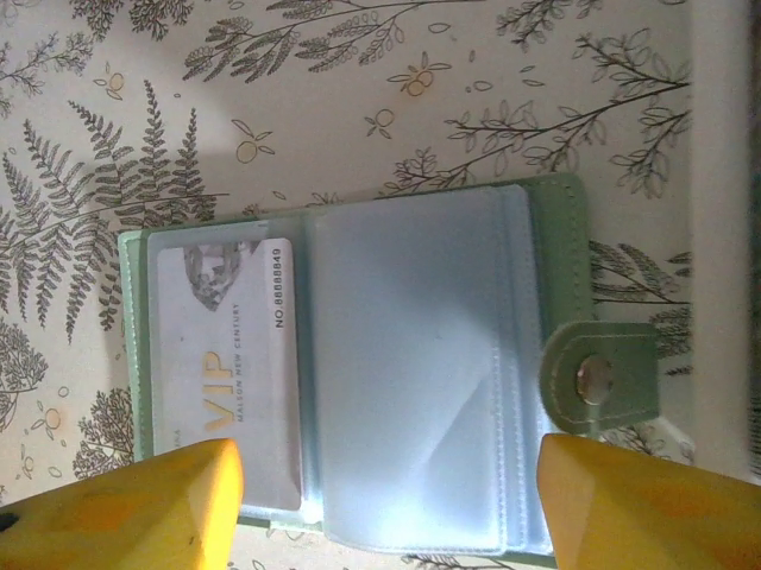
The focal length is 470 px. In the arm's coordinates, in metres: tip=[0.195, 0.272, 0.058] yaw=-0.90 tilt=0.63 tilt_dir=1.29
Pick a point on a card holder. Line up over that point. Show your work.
Card holder: at (436, 368)
Going straight down, the gripper lands at: (436, 424)
Gap right in the picture ≈ 0.001 m
Gap up in the picture ≈ 0.014 m
Picture right, in the arm's axes = (cos(yaw), sin(yaw)) = (cos(-0.90), sin(-0.90)) = (0.622, -0.783)
Picture up, in the arm's axes = (-sin(yaw), cos(yaw)) = (0.783, 0.622)
Move = gap right × picture right + gap up × picture up = 0.001 × (0.622, -0.783) + 0.014 × (0.783, 0.622) = (0.012, 0.008) m
New position = tip + move = (0.195, 0.272) + (0.012, 0.008) = (0.207, 0.280) m
Distance to move = √(0.012² + 0.008²) = 0.014 m
Lined up already (within 0.02 m)? 0.014 < 0.02, so yes
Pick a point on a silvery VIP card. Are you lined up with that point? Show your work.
Silvery VIP card: at (222, 320)
Going straight down, the gripper lands at: (436, 424)
Gap right in the picture ≈ -0.071 m
Gap up in the picture ≈ 0.028 m
Picture right, in the arm's axes = (cos(yaw), sin(yaw)) = (cos(-0.90), sin(-0.90)) = (0.622, -0.783)
Picture up, in the arm's axes = (-sin(yaw), cos(yaw)) = (0.783, 0.622)
Move = gap right × picture right + gap up × picture up = -0.071 × (0.622, -0.783) + 0.028 × (0.783, 0.622) = (-0.022, 0.073) m
New position = tip + move = (0.195, 0.272) + (-0.022, 0.073) = (0.173, 0.345) m
Distance to move = √((-0.022)² + 0.073²) = 0.076 m
Lined up (within 0.02 m)? 0.076 ≥ 0.02, so no
